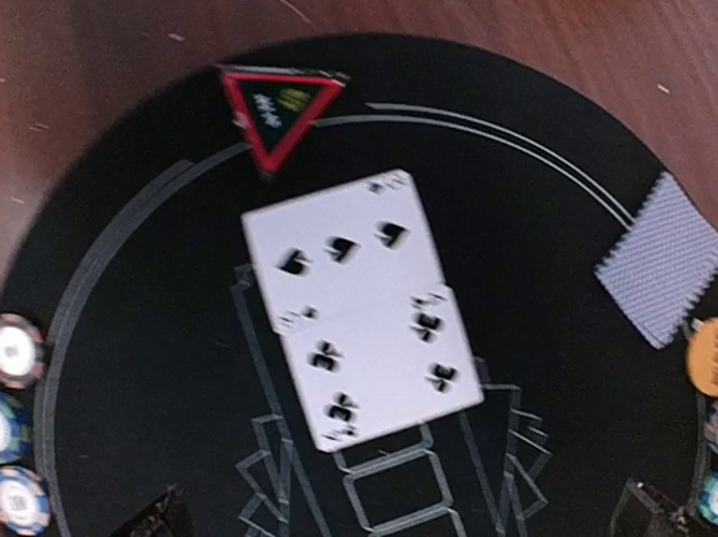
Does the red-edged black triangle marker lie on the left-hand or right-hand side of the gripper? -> Left.
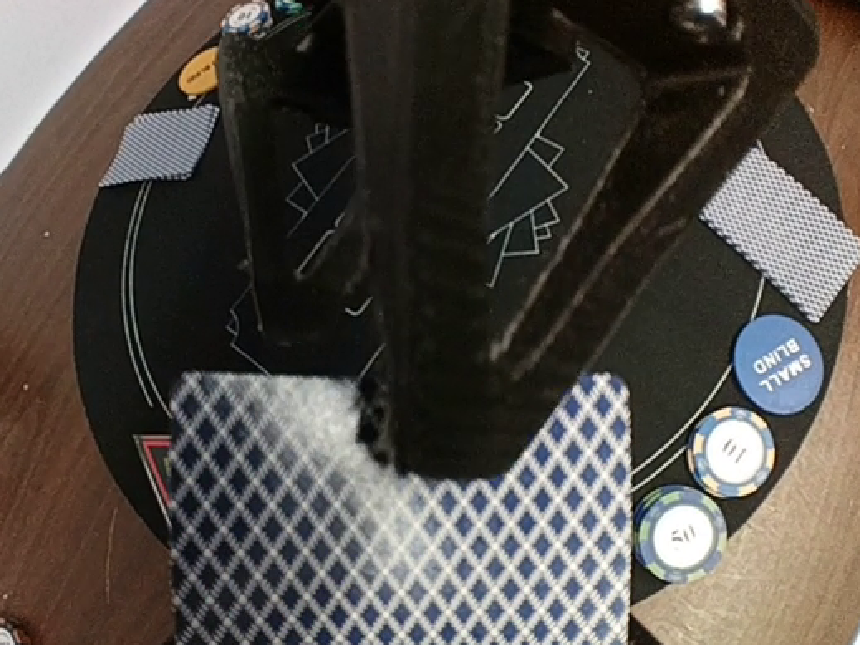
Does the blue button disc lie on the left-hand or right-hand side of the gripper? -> Right.
